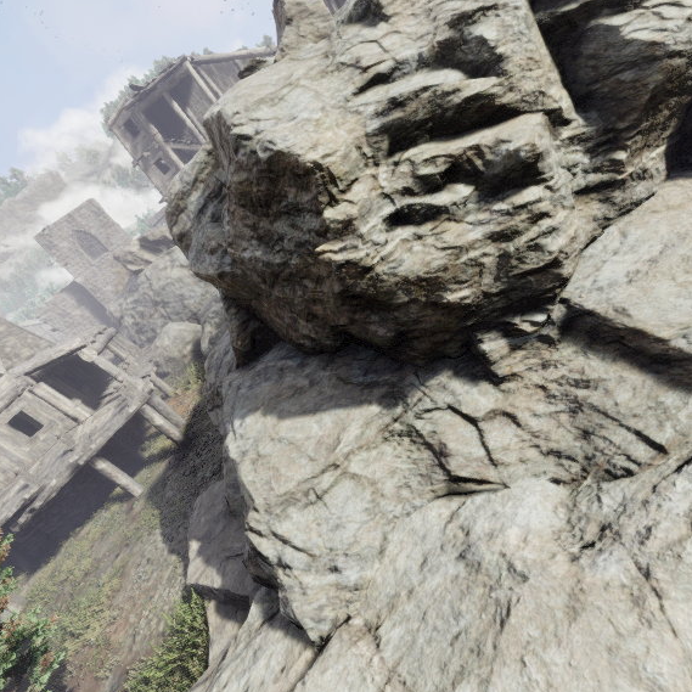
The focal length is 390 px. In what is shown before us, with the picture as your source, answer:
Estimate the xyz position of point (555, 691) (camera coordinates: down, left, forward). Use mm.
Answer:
(2468, -1496, 2845)

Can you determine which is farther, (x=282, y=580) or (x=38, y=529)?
(x=38, y=529)

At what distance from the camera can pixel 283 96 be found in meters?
4.14

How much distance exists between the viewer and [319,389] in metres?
5.62

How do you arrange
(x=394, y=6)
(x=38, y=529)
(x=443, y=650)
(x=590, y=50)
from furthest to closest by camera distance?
1. (x=38, y=529)
2. (x=394, y=6)
3. (x=590, y=50)
4. (x=443, y=650)

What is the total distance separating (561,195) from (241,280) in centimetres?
410

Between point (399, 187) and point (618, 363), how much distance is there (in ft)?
9.56

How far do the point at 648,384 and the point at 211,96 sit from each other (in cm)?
2932

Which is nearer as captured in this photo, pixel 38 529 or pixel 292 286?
pixel 292 286

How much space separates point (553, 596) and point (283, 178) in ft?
14.8

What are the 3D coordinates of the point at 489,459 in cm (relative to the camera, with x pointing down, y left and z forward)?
(126, -161, 439)

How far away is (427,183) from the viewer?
4.01 metres

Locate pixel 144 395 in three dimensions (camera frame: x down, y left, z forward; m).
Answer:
(1.70, 6.94, 13.43)

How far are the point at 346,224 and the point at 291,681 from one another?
487 cm

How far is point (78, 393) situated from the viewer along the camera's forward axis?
55.6 feet

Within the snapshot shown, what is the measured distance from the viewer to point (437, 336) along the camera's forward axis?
15.2 ft

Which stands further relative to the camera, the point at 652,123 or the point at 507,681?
the point at 652,123

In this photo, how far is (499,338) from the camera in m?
4.51

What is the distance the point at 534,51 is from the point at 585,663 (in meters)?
5.23

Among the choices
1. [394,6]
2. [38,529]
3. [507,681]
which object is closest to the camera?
[507,681]

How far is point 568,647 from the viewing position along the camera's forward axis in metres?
2.94

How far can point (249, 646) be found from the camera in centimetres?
489

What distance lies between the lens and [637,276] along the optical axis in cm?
409
